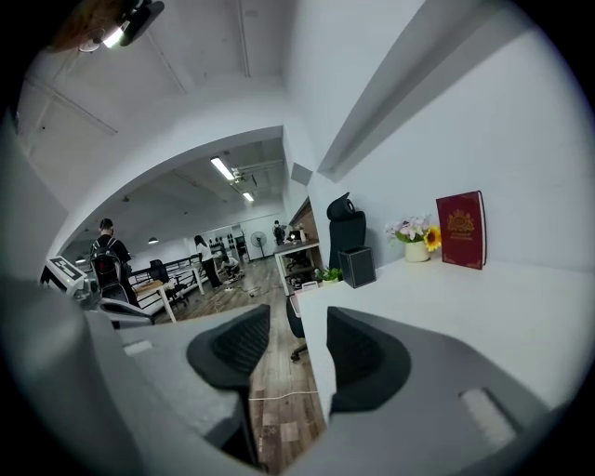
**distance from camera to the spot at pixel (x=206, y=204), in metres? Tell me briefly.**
About 4.57 m.

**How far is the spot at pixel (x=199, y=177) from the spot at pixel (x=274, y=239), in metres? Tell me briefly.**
Just about 3.24 m.

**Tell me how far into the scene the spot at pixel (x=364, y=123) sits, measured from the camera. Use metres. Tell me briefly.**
0.62 m from the camera.

